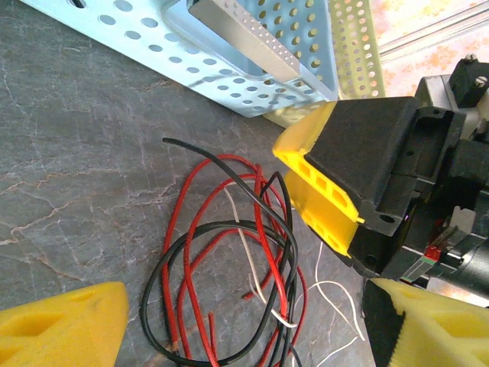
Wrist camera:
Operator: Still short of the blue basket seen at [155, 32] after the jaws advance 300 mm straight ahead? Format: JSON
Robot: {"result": false}
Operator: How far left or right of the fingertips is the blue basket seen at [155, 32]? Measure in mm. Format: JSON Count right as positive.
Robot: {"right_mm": -48}
